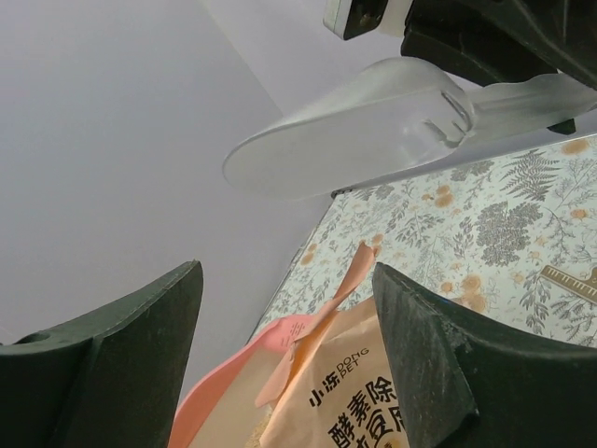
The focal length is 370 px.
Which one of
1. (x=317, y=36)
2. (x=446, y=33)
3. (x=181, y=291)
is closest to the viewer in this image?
(x=181, y=291)

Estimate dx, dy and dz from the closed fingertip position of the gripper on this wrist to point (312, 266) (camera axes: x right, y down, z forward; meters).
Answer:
(0.055, 0.077, 0.747)

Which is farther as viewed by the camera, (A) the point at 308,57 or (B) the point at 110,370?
(A) the point at 308,57

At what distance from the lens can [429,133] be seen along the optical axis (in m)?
0.175

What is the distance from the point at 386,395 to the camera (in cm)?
32.2

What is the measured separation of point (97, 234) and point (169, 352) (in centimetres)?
66.6

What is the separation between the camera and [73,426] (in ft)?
0.220

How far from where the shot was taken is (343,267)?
2.677ft

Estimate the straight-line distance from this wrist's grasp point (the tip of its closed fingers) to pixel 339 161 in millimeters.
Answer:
56

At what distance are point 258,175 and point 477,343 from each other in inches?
4.37

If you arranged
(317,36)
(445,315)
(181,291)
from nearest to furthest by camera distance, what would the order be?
(445,315)
(181,291)
(317,36)

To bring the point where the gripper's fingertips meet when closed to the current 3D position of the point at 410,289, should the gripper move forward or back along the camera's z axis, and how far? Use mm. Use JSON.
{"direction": "back", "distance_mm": 39}

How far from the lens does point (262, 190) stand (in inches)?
6.69

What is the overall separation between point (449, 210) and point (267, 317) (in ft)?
1.529

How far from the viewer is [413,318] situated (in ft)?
0.339

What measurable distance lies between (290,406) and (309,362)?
0.037 meters

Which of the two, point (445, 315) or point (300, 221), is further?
point (300, 221)

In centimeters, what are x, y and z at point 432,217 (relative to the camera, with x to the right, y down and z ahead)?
(29.1, -2.1, 75.2)

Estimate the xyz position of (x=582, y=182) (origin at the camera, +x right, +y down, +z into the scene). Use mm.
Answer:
(471, -73, 584)

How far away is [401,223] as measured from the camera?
2.633ft

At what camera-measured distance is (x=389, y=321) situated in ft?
0.422

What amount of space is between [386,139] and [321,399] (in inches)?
8.81

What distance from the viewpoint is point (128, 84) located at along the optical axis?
29.89 inches

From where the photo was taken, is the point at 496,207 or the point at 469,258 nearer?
the point at 469,258

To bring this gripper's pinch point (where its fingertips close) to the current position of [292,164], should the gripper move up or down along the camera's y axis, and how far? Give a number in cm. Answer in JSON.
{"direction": "up", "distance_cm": 4.5}

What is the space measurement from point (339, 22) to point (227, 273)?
2.263 ft

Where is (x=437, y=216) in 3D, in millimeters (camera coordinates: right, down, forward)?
(299, -23, 744)
